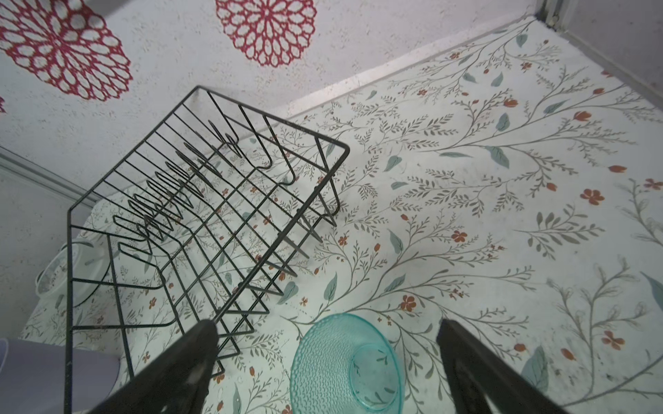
(1) Roughly how far is the point at (412, 285) from the point at (189, 79) in the actual scene, in centimetres? No need to be exact.
Solution: 55
(2) What's the distance to the point at (189, 79) from the camera position, in centimetres? No need to be exact.
Solution: 48
(3) How far away from the viewer does the point at (241, 27) sit, in centimetres? No need to be exact.
Solution: 42
